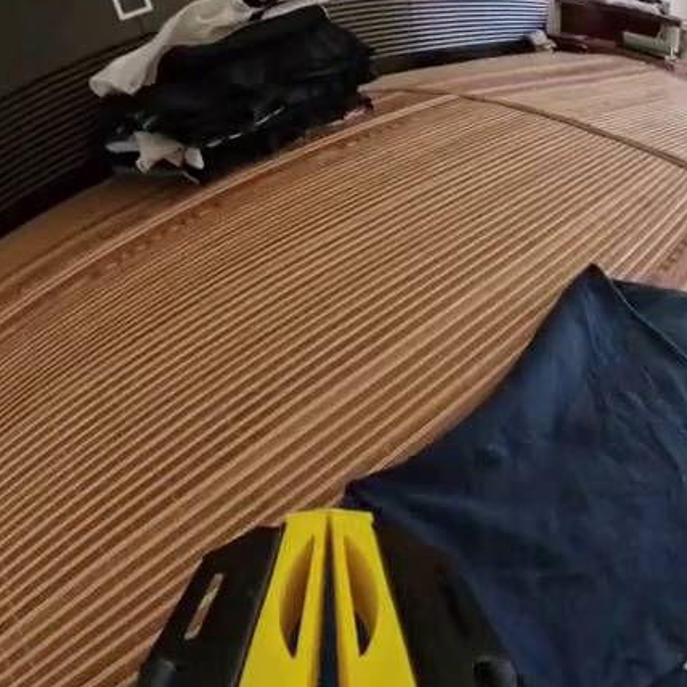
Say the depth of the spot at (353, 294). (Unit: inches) 16.2 inches.
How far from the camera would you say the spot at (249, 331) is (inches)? 15.5 inches.
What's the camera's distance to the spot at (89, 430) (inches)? 13.2 inches.
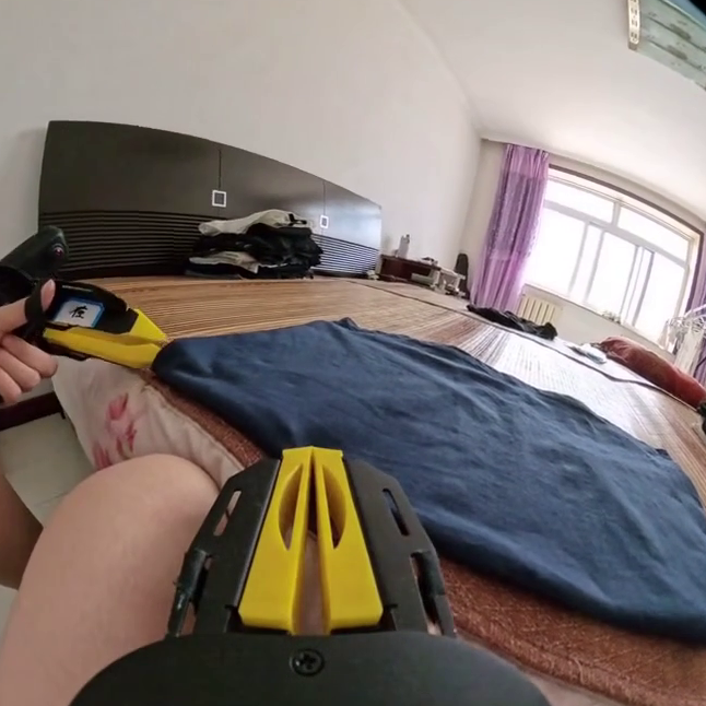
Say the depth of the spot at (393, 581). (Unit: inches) 2.2 inches.
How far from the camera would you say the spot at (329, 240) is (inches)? 83.3 inches.
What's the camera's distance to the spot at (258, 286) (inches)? 37.4 inches.
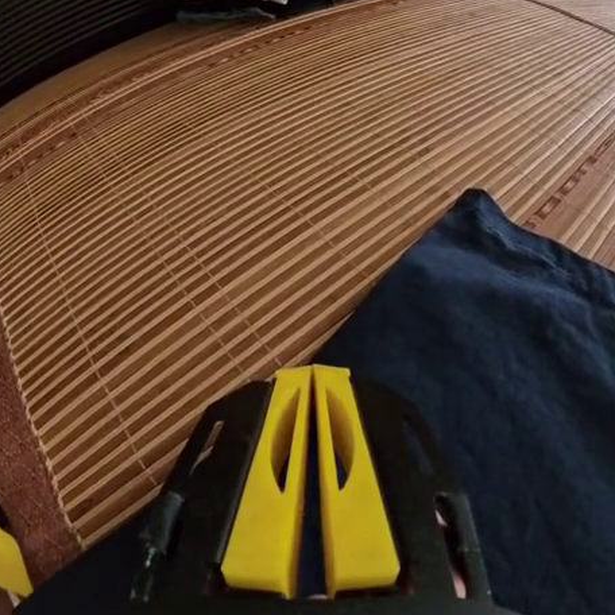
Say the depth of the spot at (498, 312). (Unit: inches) 8.5 inches.
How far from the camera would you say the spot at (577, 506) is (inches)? 5.8 inches.
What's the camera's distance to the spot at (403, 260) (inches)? 9.6 inches.
